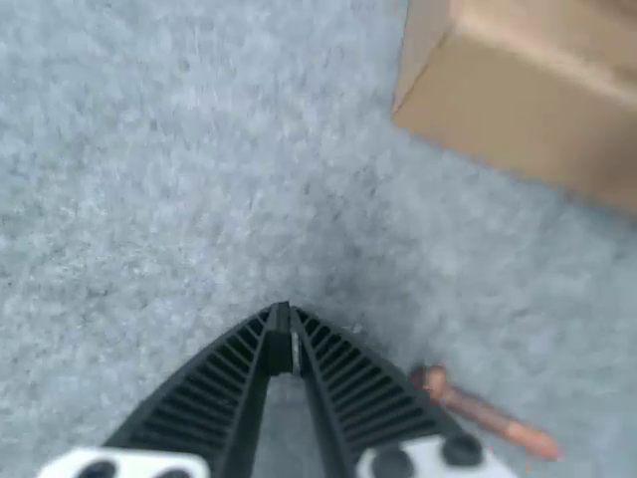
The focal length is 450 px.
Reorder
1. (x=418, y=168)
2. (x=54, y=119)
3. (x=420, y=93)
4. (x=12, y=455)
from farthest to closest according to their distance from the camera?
(x=418, y=168)
(x=420, y=93)
(x=54, y=119)
(x=12, y=455)

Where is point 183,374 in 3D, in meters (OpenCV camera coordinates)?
(-0.029, 0.030, 0.099)

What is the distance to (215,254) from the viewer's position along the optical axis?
18.8 centimetres

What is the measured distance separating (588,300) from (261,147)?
0.606 feet

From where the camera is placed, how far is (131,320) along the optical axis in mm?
170

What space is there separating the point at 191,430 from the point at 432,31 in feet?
0.643

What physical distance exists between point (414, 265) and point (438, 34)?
0.103 m

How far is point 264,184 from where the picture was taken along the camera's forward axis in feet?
0.676

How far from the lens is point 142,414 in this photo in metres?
0.083

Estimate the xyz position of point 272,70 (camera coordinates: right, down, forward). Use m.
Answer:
(-0.023, -0.087, 0.232)

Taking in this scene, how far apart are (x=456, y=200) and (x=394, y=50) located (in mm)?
99

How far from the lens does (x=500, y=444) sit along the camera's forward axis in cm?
19.4

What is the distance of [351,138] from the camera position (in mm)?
230

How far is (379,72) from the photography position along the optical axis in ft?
0.829

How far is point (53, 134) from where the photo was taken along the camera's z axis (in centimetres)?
18.7

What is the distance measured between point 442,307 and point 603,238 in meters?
0.116

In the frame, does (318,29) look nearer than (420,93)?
No

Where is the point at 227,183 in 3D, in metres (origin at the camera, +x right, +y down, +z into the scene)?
(-0.040, -0.025, 0.201)

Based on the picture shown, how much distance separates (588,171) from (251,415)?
223 millimetres

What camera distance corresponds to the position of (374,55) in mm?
257

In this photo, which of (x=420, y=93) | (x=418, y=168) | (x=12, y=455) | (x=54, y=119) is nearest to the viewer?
(x=12, y=455)

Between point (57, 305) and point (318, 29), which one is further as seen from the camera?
point (318, 29)

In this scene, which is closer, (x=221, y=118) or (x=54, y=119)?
(x=54, y=119)
